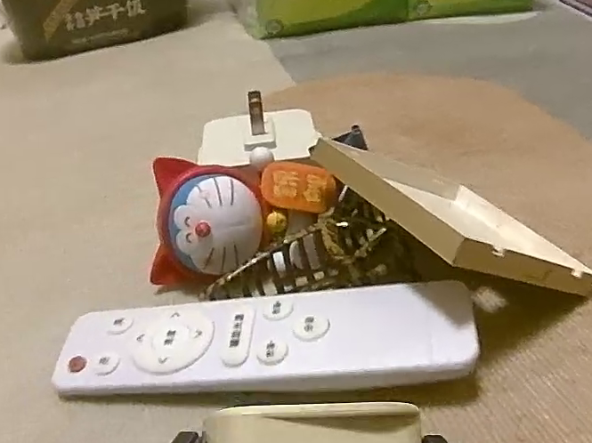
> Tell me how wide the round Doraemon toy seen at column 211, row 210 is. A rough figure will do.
4cm
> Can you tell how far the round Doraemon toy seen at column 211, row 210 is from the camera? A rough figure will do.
25cm
